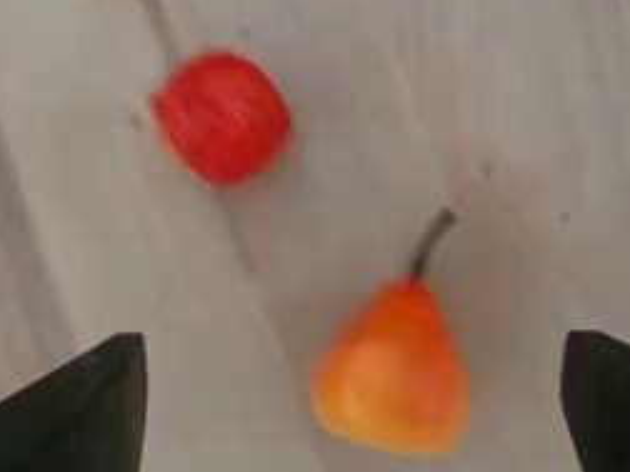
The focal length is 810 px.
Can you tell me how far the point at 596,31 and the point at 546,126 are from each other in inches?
0.90

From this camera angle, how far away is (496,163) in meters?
0.180

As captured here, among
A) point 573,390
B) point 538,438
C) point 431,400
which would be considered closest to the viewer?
point 573,390

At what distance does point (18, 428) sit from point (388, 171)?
122 millimetres

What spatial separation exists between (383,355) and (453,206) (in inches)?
1.57

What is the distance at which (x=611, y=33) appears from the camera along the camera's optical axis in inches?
6.94

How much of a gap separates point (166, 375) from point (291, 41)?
84 millimetres

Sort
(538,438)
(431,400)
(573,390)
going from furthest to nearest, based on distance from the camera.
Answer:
(538,438) → (431,400) → (573,390)

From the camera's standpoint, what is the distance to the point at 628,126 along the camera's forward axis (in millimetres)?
177

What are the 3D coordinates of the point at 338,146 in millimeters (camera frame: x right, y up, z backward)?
(5, 20, -184)

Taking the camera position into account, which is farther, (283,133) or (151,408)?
(151,408)

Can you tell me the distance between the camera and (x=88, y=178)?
0.191 metres

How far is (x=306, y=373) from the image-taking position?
0.187m

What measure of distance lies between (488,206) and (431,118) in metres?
0.023

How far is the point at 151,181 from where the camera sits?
0.189 metres

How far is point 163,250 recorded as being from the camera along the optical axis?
19.0 cm

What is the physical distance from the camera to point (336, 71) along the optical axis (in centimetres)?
18.3

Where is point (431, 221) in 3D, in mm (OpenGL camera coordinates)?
(26, 3, -182)

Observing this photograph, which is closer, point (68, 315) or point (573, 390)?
point (573, 390)

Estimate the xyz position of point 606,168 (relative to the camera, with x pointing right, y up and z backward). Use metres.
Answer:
(0.063, 0.015, -0.178)

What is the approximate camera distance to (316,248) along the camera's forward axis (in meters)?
0.186

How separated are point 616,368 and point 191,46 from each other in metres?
0.127
